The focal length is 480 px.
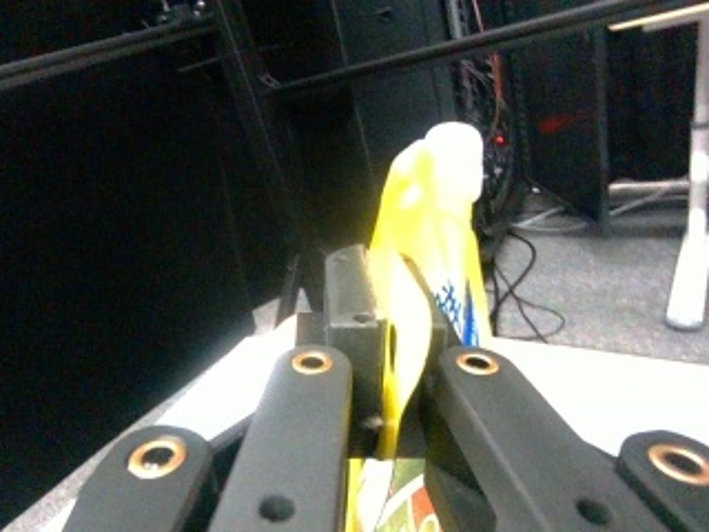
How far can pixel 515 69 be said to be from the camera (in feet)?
6.173

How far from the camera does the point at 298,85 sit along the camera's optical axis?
1251mm

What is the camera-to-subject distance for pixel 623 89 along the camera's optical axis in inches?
71.18

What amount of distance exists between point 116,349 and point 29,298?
0.224 m

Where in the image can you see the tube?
(426, 187)

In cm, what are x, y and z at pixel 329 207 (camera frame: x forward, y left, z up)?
(163.4, 9.0, 19.9)

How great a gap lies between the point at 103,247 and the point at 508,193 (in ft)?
4.898

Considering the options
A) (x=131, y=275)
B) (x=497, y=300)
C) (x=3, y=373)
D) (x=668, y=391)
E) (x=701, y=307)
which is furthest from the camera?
(x=497, y=300)

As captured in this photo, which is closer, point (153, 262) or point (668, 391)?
point (668, 391)

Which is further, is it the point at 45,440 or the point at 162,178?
the point at 162,178

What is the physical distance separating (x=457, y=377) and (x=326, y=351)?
0.80 inches

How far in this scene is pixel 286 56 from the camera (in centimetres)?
131.5

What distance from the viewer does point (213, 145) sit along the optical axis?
4.127ft

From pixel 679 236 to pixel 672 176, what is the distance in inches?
13.48

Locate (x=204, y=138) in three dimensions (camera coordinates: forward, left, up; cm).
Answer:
(123.2, 39.3, 33.4)

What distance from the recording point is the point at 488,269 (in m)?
1.757

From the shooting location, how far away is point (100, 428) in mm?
1030

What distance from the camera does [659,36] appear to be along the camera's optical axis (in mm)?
1679
